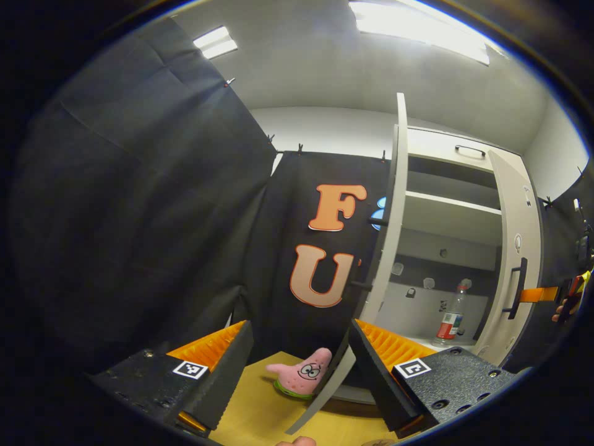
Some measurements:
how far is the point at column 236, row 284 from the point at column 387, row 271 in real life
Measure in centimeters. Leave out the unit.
81.4
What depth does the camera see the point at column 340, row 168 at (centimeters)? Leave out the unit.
109.2
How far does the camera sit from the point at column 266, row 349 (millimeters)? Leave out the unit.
849
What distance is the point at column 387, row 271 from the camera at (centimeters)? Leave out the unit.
19.0
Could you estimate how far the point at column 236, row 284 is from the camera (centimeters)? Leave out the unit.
85.9
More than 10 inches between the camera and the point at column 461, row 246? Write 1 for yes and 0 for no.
1
